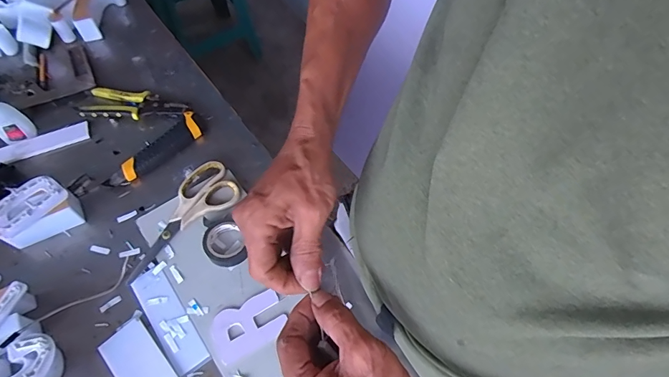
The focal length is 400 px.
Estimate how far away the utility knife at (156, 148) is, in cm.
58.5
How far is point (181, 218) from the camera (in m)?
0.53
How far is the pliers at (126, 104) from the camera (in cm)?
62.8
